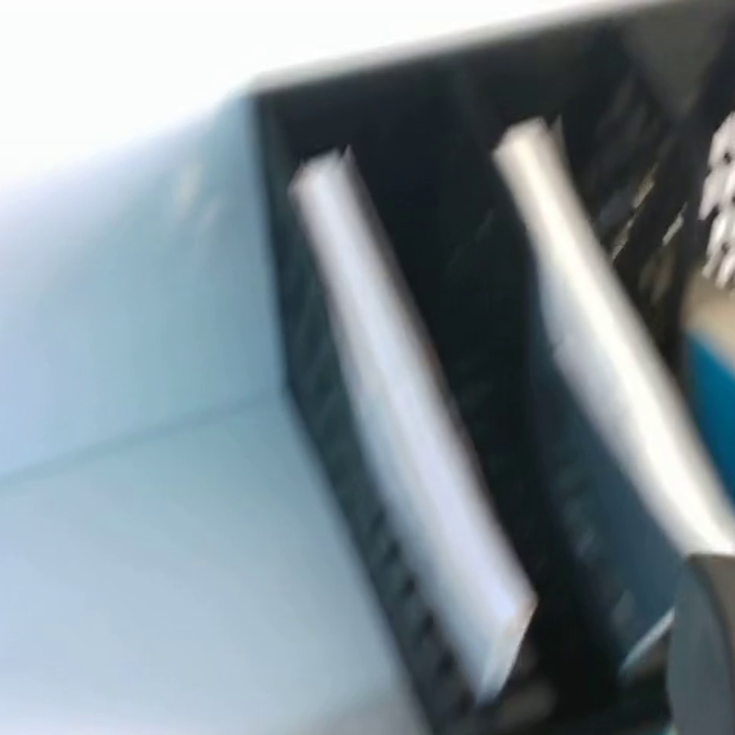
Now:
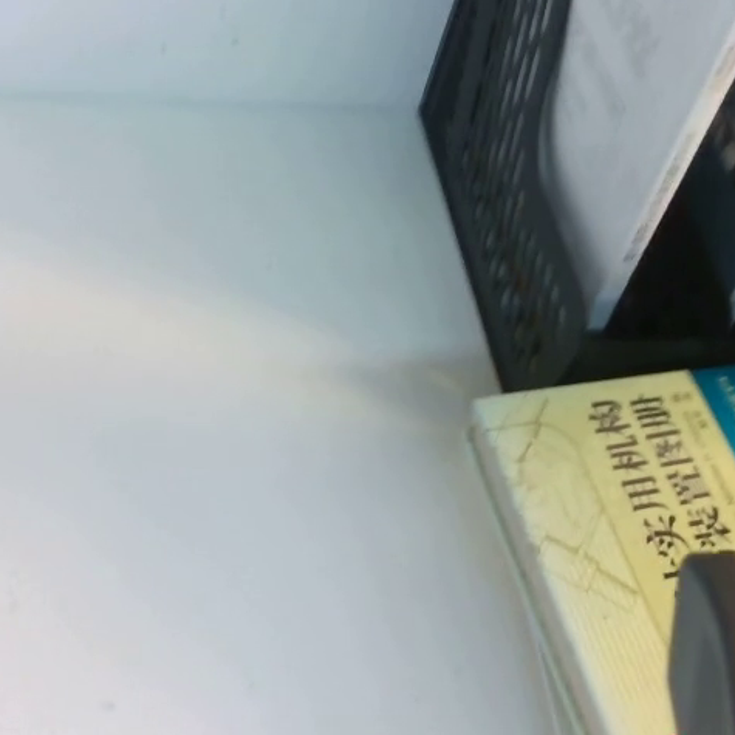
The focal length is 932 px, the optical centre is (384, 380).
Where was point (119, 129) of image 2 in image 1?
out of view
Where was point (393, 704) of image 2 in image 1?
out of view
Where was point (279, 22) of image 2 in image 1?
[113, 394]
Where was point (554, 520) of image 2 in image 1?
out of view
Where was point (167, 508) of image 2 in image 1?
out of view
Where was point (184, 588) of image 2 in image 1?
out of view
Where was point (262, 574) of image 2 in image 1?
out of view
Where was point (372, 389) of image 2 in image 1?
out of view
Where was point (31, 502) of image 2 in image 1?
out of view
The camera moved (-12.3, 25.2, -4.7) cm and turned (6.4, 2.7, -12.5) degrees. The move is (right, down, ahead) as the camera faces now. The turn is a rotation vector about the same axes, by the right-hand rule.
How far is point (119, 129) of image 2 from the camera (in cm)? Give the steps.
Same point in image 1: out of view, so can't triangulate
Estimated depth ≈ 58.7 cm
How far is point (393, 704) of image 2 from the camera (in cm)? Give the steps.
Same point in image 1: out of view, so can't triangulate
Estimated depth ≈ 42.6 cm
